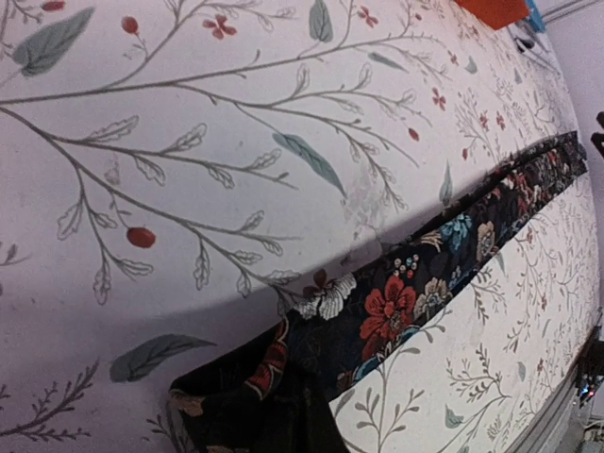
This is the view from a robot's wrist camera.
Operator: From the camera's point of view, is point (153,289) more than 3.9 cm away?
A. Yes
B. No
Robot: A.
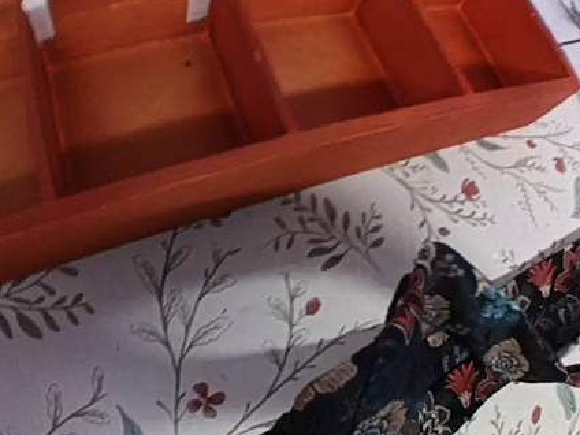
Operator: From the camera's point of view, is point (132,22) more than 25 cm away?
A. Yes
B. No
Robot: B.
